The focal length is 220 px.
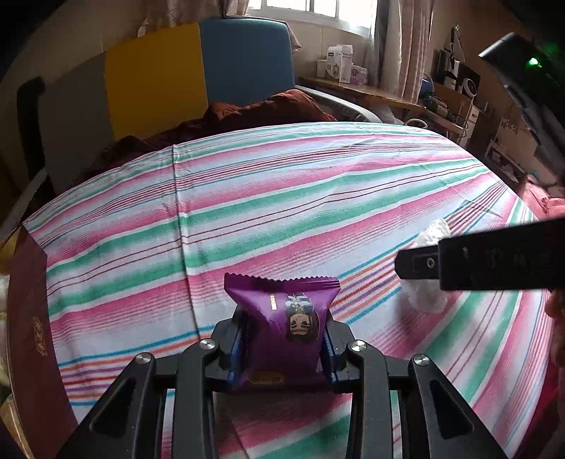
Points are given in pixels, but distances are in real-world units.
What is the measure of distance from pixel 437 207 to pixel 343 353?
0.231 metres

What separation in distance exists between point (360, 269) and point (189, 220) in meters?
0.143

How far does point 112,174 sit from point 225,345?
1.038 ft

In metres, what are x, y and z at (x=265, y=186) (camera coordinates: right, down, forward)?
(-0.015, -0.060, 0.209)

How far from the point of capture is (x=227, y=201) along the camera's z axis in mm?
191

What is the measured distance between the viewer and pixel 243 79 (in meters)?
0.637

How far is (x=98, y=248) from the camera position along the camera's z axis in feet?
0.483

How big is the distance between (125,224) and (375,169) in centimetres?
29.4

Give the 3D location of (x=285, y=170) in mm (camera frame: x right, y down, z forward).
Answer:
(5, -85, 231)

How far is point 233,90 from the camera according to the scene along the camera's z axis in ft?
2.134

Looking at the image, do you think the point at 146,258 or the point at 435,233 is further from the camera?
the point at 146,258

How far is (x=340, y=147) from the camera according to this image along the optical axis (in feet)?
0.947

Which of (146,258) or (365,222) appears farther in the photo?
(365,222)

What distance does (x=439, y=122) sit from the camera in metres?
1.072

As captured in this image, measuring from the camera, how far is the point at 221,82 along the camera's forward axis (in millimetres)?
611

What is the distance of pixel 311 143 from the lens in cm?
28.7

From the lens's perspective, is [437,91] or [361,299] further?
[437,91]

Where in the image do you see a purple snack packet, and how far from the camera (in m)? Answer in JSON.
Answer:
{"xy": [282, 324], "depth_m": 0.081}
